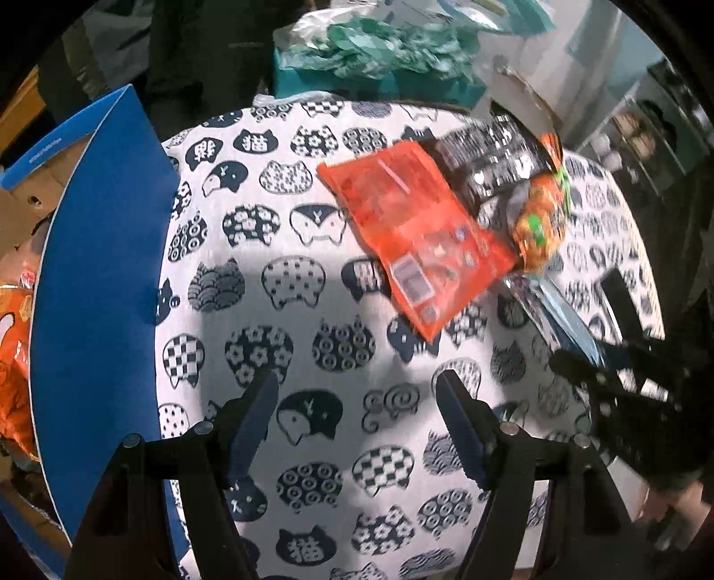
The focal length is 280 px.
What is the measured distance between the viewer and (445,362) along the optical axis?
185mm

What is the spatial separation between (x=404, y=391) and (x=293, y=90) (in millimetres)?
378

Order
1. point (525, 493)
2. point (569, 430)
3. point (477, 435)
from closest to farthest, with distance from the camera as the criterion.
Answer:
point (525, 493) < point (477, 435) < point (569, 430)

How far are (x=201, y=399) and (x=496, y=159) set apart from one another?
0.28 metres

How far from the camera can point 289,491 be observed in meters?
0.13

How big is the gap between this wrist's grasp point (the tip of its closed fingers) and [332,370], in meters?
0.04

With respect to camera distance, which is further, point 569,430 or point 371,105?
point 371,105

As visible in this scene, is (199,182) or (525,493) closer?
(525,493)

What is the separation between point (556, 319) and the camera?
160mm

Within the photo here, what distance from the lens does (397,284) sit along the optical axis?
180mm

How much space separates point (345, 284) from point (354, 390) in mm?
70

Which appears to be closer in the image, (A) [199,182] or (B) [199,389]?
(B) [199,389]

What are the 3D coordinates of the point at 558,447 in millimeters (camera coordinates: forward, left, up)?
(59, -64, -46)

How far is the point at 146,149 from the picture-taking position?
0.403 feet

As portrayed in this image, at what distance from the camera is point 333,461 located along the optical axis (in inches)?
5.83

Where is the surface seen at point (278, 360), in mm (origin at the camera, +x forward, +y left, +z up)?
(157, 46, -36)

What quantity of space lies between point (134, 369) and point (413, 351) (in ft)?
0.60

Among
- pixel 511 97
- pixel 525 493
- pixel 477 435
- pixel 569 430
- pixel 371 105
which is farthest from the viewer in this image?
pixel 511 97

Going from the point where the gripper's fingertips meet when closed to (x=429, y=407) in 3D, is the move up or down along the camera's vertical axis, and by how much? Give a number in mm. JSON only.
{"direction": "down", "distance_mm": 38}

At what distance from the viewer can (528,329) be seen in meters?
0.20

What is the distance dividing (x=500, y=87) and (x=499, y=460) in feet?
5.47

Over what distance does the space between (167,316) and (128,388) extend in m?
0.06

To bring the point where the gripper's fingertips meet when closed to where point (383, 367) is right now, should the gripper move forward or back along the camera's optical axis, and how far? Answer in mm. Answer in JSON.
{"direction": "forward", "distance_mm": 45}

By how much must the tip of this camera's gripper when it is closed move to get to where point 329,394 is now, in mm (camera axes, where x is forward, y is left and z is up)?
(31, 16, -23)

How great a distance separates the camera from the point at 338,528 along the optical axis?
0.425 feet

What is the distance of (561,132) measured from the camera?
90.0cm

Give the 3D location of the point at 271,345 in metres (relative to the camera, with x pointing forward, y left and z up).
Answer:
(0.159, 0.051, -0.027)
